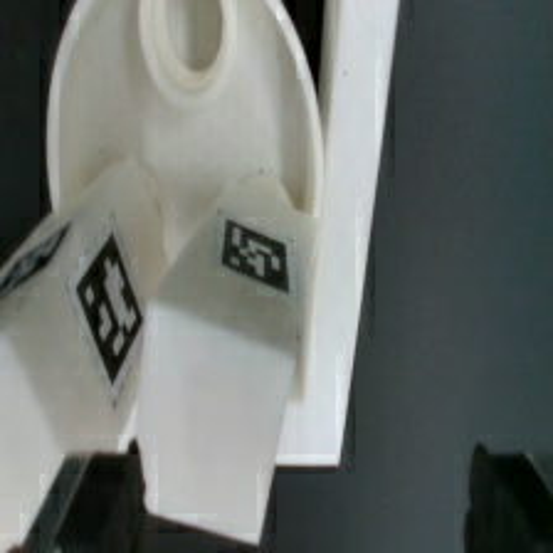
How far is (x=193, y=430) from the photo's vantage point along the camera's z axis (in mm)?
96

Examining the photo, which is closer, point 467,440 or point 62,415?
point 62,415

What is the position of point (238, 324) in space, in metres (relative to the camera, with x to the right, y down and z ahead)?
(-0.010, 0.007, 0.093)

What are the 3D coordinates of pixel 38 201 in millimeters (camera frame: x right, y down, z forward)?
(-107, -18, 173)

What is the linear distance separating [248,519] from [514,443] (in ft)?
0.623

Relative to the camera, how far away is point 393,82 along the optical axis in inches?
6.82

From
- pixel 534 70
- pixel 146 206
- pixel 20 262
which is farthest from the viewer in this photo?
pixel 534 70

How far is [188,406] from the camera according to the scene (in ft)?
0.309

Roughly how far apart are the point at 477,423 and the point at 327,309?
4.55 inches

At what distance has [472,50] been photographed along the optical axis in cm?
17.3

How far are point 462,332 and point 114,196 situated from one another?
0.172 metres

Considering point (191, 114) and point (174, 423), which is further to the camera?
point (191, 114)

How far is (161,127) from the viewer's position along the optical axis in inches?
6.29

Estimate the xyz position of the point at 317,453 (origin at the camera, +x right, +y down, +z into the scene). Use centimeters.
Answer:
(1.7, 4.7, 17.9)

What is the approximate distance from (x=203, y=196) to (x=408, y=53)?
0.096 metres

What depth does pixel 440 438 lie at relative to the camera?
22.1 cm

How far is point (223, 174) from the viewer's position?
166mm

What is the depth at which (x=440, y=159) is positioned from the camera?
183mm

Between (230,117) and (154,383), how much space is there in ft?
0.282

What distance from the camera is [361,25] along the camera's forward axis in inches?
5.37

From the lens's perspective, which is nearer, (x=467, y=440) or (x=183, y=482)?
(x=183, y=482)

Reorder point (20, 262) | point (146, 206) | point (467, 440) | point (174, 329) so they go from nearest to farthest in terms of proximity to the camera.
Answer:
point (174, 329)
point (20, 262)
point (146, 206)
point (467, 440)

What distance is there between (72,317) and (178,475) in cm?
3.9
